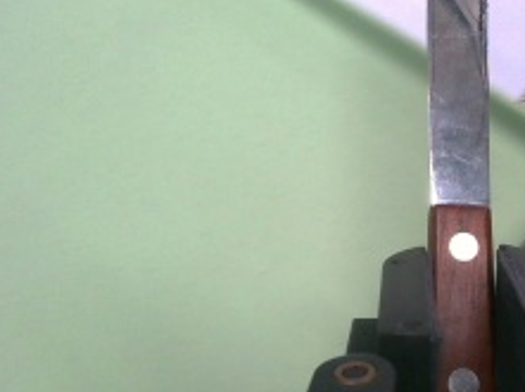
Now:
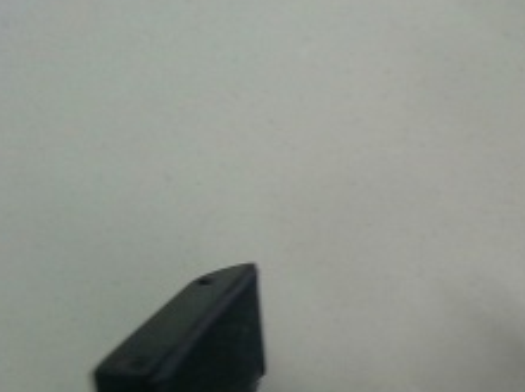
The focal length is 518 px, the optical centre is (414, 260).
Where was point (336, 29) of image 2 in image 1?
[199, 103]
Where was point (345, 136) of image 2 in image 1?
[205, 193]
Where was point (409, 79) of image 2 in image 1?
[258, 139]
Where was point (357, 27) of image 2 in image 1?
[217, 99]
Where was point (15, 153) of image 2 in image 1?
out of view
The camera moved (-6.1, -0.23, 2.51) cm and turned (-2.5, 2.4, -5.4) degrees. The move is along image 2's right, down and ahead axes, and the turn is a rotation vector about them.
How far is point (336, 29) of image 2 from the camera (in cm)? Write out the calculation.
In image 1: (199, 103)
Lens distortion: small
Corrected for the turn = (199, 103) rotated by (2.5, -2.4, 5.4) degrees = (187, 54)
Shift in x = 187 − 336 = -149 px
Pixels from centre = 187 − 414 = -227 px
Depth = (focal length × move right − pixels from centre × move ahead) ÷ shift = (518 × (-6.1) − (-227) × 2.51) ÷ (-149) = (-3159.8 − (-569.77)) ÷ (-149) = -2590.03 ÷ (-149) = 17.4 cm
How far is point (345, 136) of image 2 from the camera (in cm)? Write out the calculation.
In image 1: (205, 193)
Lens distortion: small
Corrected for the turn = (205, 193) rotated by (2.5, -2.4, 5.4) degrees = (186, 148)
Shift in x = 186 − 345 = -159 px
Pixels from centre = 186 − 414 = -228 px
Depth = (focal length × move right − pixels from centre × move ahead) ÷ shift = (518 × (-6.1) − (-228) × 2.51) ÷ (-159) = (-3159.8 − (-572.28)) ÷ (-159) = -2587.52 ÷ (-159) = 16.3 cm
